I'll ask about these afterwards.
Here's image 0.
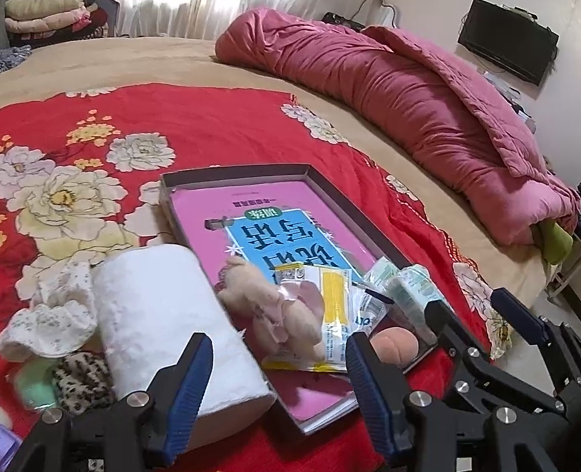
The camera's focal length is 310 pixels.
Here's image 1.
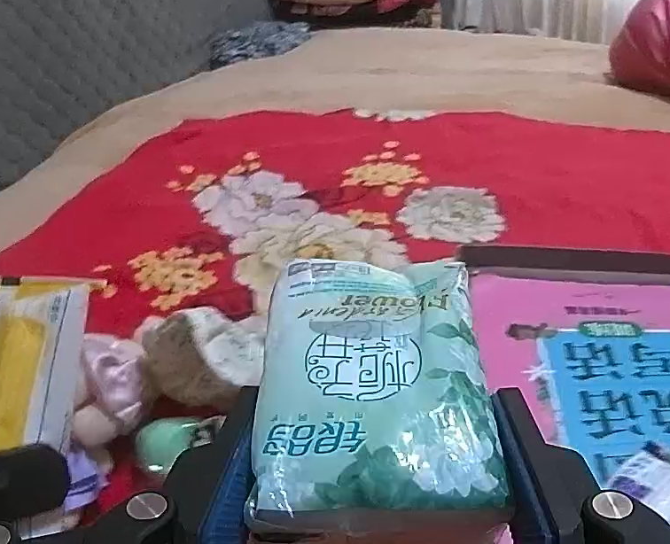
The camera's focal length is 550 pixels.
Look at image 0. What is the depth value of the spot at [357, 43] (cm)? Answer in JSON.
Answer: {"answer_cm": 93.0}
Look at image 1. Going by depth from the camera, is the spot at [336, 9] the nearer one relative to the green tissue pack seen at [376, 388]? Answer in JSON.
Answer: {"answer": false}
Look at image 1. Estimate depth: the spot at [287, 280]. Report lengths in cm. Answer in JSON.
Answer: {"answer_cm": 14.0}
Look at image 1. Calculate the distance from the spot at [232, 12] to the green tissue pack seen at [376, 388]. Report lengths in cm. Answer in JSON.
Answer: {"answer_cm": 173.6}
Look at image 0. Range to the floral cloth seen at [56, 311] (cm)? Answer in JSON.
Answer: {"answer_cm": 15.3}
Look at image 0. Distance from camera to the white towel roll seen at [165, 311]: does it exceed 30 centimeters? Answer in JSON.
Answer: {"answer": false}
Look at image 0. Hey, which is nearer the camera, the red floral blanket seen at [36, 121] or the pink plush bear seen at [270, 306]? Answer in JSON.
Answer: {"answer": "pink plush bear"}
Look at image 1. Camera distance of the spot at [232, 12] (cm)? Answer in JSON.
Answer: {"answer_cm": 158.5}
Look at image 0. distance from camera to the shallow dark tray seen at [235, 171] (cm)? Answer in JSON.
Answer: {"answer_cm": 39.2}
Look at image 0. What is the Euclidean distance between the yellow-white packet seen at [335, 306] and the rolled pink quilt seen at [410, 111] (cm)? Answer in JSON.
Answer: {"answer_cm": 68.1}
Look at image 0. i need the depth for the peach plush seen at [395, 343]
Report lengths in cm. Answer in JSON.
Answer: {"answer_cm": 23.4}
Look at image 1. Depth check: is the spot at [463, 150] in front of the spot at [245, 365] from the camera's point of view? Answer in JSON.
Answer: {"answer": false}
